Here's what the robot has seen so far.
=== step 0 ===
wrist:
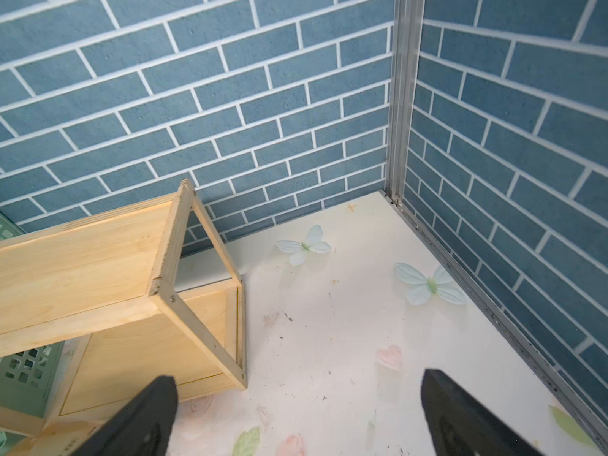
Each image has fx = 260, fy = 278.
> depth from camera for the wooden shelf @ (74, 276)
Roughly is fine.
~27 cm
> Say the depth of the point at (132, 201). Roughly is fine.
~51 cm
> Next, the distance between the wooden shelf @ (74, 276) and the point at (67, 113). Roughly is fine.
~28 cm
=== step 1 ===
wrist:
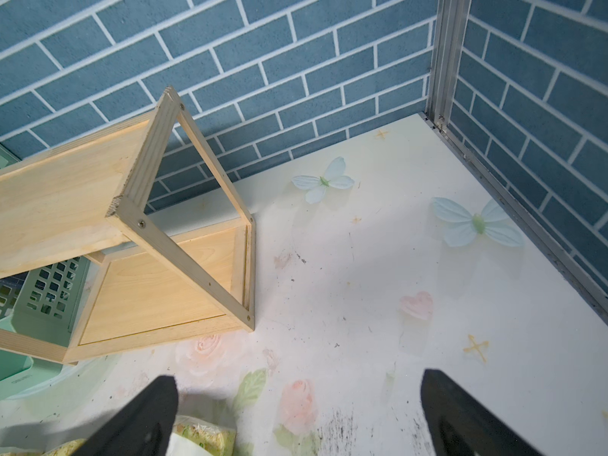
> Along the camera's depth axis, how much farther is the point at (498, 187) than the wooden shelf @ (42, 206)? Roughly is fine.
~20 cm
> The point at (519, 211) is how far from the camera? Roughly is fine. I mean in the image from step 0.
~36 cm
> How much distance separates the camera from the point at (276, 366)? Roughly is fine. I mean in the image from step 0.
~38 cm
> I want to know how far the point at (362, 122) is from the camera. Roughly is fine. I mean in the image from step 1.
~54 cm
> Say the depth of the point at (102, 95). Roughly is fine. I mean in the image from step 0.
~40 cm
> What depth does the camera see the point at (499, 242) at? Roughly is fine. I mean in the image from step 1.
~34 cm
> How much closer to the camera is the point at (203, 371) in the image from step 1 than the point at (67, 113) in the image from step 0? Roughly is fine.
7 cm
